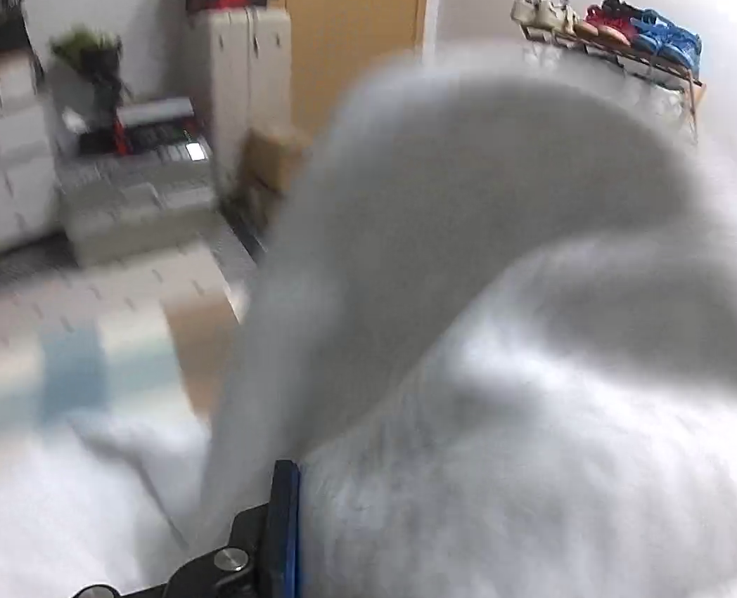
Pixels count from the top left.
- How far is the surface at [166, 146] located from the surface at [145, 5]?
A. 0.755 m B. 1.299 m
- A
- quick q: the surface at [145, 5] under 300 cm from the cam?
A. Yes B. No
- A
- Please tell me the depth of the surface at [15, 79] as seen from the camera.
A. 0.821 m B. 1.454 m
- A
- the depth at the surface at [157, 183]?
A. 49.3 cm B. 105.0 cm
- B
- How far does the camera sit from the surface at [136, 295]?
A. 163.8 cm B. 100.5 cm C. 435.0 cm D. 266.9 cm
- B
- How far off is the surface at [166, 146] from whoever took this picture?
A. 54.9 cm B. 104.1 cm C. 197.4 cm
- B
